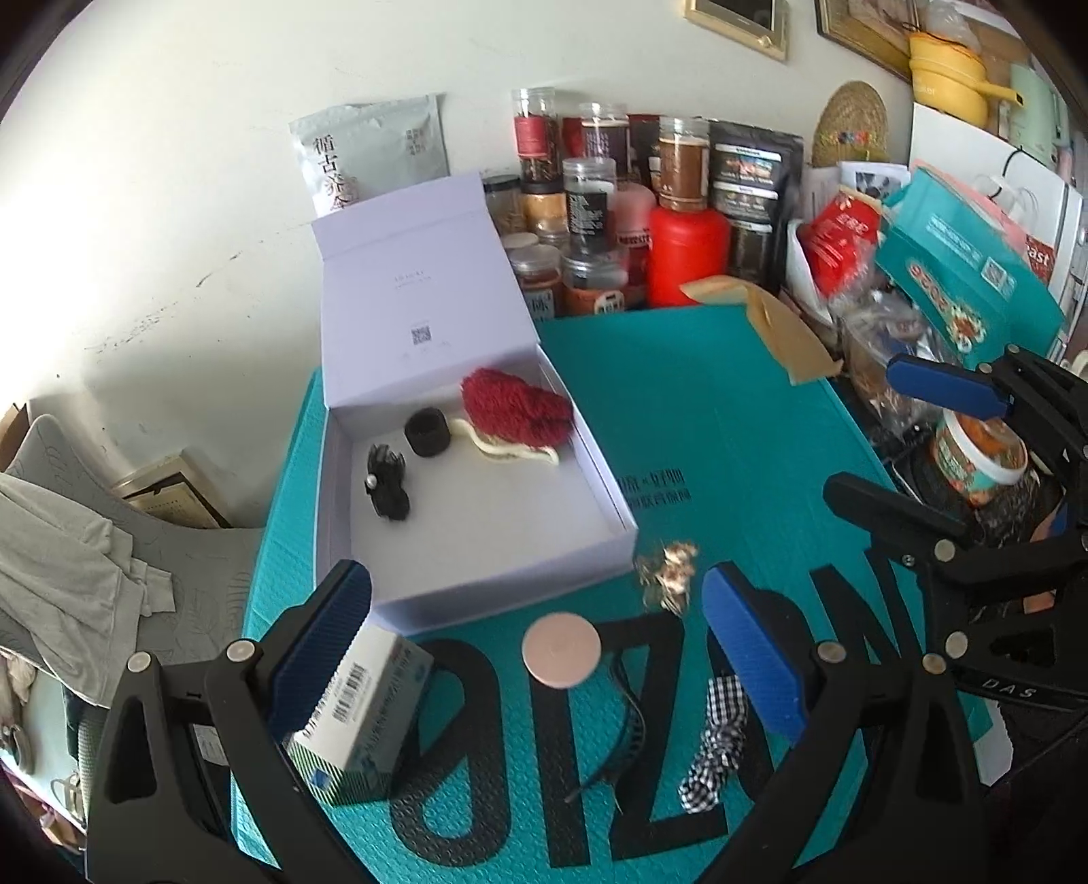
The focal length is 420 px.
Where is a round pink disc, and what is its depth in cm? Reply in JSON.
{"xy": [562, 650], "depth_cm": 24.5}
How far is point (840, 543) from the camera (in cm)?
28.3
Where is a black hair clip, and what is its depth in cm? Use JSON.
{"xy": [388, 483], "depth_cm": 34.1}
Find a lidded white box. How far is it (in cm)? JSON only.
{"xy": [477, 517], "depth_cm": 34.7}
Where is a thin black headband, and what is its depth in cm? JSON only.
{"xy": [623, 735], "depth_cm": 21.7}
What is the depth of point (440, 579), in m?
0.311
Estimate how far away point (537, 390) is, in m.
0.342
